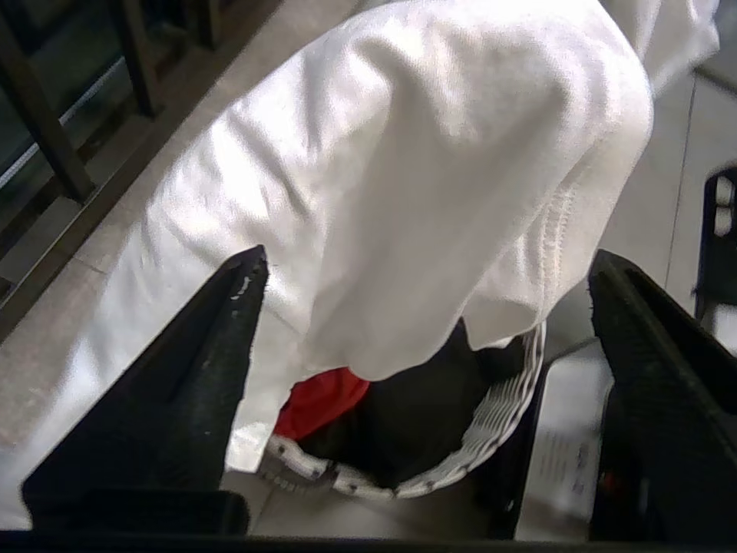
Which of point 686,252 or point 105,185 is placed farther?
point 686,252

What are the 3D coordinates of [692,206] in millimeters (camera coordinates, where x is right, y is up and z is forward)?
(774, 166, 1156)

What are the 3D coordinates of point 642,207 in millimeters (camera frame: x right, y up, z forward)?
(634, 159, 1126)

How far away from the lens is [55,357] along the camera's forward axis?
0.51 m

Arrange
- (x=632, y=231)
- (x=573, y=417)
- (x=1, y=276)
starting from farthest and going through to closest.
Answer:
(x=632, y=231), (x=573, y=417), (x=1, y=276)

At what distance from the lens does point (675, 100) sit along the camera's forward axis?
1297mm

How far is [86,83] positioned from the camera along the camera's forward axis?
0.57 meters

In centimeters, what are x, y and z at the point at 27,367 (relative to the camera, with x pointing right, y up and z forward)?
(-33.6, -9.0, 49.6)

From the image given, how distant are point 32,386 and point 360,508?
0.50 m

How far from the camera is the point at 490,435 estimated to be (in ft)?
1.74

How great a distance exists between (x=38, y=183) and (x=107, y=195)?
0.203 feet

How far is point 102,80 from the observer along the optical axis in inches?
22.76

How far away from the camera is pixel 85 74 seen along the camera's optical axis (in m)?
0.57

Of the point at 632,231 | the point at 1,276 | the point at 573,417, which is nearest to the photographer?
the point at 1,276

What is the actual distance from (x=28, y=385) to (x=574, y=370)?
65.7cm

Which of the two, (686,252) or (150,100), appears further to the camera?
(686,252)

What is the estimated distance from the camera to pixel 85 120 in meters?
0.56

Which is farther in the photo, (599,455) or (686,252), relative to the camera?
(686,252)

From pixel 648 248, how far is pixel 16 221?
113.1cm

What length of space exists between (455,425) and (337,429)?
13.4 cm

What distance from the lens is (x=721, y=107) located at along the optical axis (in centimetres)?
132.6

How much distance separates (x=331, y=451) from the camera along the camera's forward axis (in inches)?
20.66

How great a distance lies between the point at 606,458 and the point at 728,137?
1.10m
